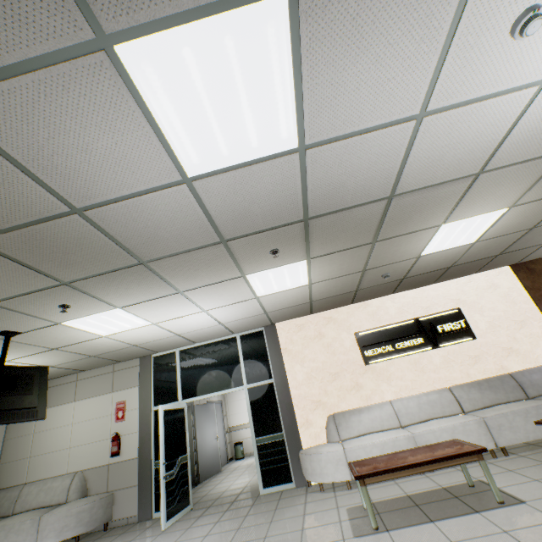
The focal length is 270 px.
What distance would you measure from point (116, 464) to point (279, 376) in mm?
4099

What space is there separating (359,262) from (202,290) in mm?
2609

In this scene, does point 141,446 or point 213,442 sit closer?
point 141,446

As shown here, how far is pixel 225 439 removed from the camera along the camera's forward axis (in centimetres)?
1059

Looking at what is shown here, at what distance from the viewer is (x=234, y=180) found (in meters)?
2.41

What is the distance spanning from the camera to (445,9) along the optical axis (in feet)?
5.23

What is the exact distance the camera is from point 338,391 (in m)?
5.93

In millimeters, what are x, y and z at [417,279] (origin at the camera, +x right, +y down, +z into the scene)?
(3268, 198, 6027)

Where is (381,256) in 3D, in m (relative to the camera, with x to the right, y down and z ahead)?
(1.83, -0.25, 4.50)

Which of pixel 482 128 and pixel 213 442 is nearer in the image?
pixel 482 128

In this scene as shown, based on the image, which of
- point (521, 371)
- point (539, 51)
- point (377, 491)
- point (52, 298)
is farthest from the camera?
point (521, 371)

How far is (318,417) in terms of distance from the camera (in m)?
5.78

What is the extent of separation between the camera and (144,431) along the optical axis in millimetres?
6195

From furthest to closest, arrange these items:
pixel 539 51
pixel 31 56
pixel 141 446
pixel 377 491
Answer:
pixel 141 446 > pixel 377 491 > pixel 539 51 > pixel 31 56

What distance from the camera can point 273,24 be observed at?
1.49 metres

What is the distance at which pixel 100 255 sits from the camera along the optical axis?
2953mm

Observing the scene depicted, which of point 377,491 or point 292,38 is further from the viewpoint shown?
point 377,491

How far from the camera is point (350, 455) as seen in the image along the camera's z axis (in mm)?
4672

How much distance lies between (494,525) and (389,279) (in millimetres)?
3777

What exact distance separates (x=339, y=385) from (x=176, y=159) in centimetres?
561

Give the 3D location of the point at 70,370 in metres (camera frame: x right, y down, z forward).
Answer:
(-4.96, 2.46, 6.71)

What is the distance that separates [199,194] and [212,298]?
2454 mm

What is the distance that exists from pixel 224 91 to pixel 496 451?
6.73 metres
